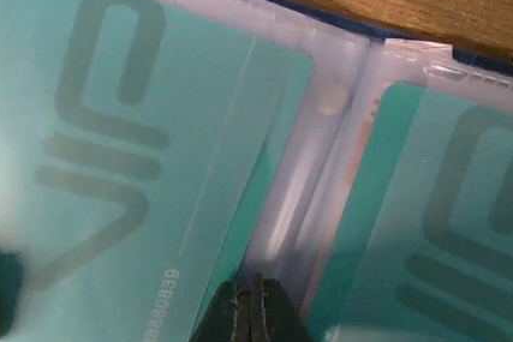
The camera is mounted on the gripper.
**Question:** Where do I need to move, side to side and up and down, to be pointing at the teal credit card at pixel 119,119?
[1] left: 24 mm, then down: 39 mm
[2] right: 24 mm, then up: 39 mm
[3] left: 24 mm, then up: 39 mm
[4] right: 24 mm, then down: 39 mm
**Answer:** [3]

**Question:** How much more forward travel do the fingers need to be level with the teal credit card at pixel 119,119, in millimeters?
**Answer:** 7 mm

